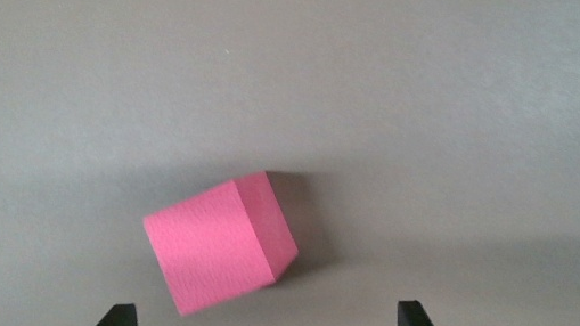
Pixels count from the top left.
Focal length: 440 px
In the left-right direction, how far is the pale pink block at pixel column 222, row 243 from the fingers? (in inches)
That's 1.2 in to the left.
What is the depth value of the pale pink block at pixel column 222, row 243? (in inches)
9.4 in.
